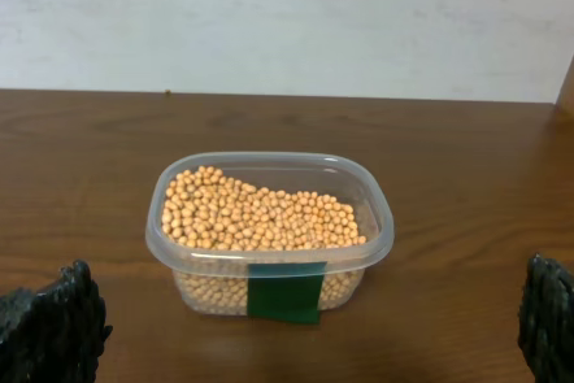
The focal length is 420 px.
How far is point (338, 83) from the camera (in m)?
0.627
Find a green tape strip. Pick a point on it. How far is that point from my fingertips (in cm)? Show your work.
Where the fingertips would meet: pixel (301, 312), depth ≈ 9.5 cm
Green tape strip: pixel (285, 296), depth ≈ 26.7 cm
Forward = object depth - fingertip depth = 26.7 - 9.5 = 17.2 cm
Right of the fingertips ≈ -1.1 cm
Down from the fingertips ≈ 5.3 cm
Straight-line distance = √(forward² + right² + down²) = √(17.2² + (-1.1)² + 5.3²) = 18.0 cm
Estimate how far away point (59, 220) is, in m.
0.352
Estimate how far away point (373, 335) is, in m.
0.284
